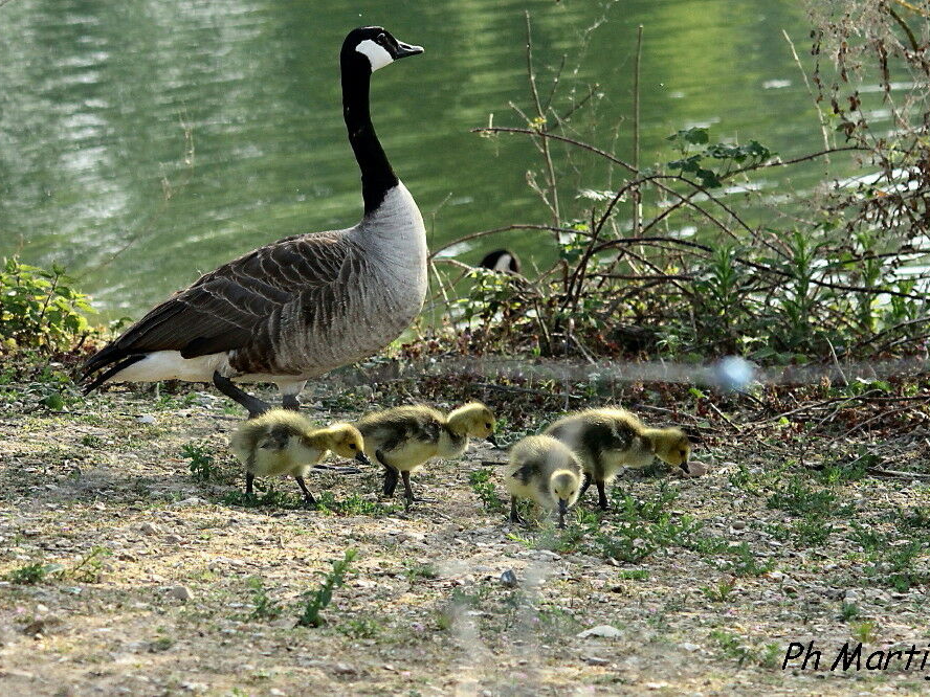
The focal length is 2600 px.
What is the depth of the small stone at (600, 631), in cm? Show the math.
Opposite edges: (579, 633), (622, 633)
True span ≈ 16.3 cm
Span in the image = 622 − 579 = 43 px
Depth = focal length × true span / span in the image = 2600 × 16.3 / 43 = 985.6 cm
